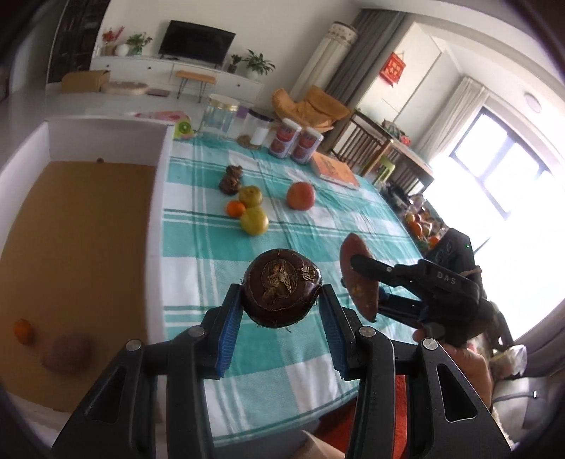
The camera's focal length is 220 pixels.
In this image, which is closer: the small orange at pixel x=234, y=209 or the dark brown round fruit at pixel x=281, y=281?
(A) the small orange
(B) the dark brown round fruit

(B) the dark brown round fruit

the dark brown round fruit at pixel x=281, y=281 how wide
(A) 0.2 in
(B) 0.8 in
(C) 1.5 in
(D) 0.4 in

(C) 1.5 in

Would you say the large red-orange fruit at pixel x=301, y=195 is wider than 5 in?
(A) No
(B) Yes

(A) No

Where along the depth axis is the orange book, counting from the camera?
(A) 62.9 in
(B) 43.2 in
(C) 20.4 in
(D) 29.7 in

(D) 29.7 in

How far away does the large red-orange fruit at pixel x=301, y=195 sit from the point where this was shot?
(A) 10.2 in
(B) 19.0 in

(B) 19.0 in

